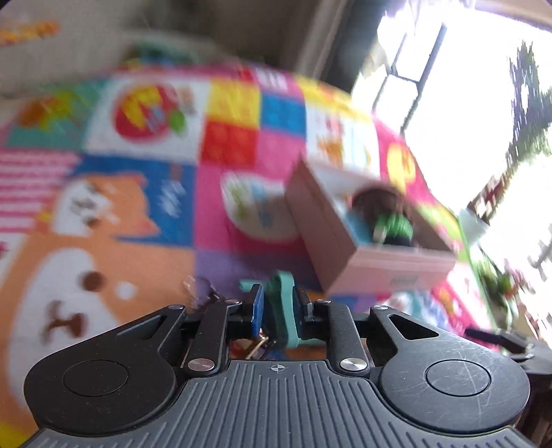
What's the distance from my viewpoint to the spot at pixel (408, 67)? Approx. 2.33m.
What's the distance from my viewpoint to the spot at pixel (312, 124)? Approx. 0.50m.
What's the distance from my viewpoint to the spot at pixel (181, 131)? Approx. 0.39m.
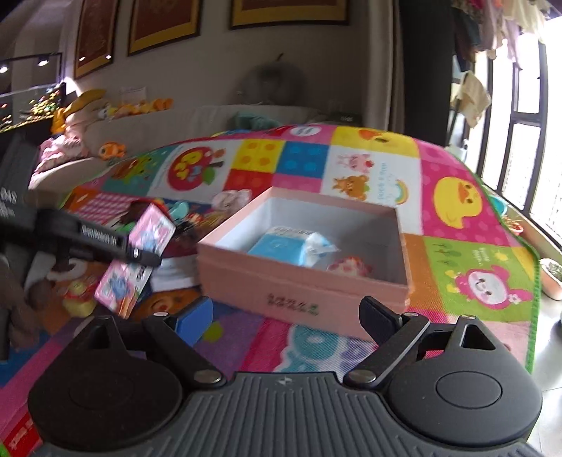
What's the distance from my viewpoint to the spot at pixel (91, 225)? Approx. 0.16m.
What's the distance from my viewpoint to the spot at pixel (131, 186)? Approx. 0.58m.
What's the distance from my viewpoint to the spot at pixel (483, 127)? Approx. 2.60m.
